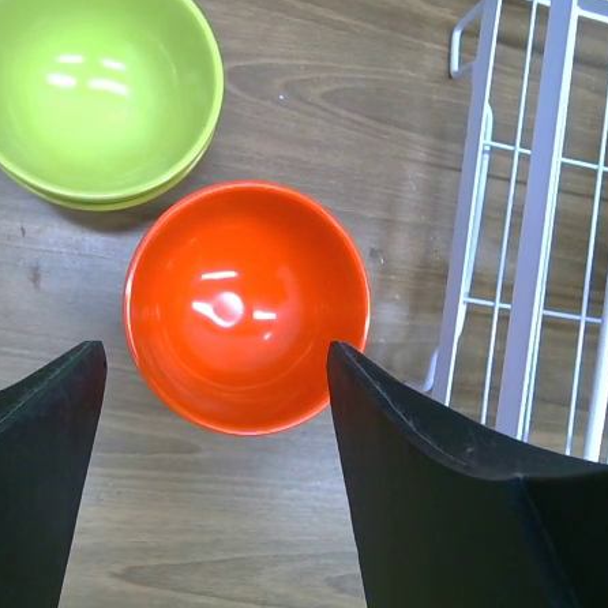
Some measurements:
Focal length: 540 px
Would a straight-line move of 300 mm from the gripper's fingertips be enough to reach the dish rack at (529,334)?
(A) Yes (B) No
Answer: A
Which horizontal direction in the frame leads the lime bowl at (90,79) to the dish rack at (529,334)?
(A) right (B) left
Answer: A
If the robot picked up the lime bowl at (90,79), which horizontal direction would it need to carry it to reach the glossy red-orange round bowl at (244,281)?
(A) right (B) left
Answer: A
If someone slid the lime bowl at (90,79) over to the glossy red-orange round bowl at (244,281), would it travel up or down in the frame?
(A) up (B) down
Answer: B
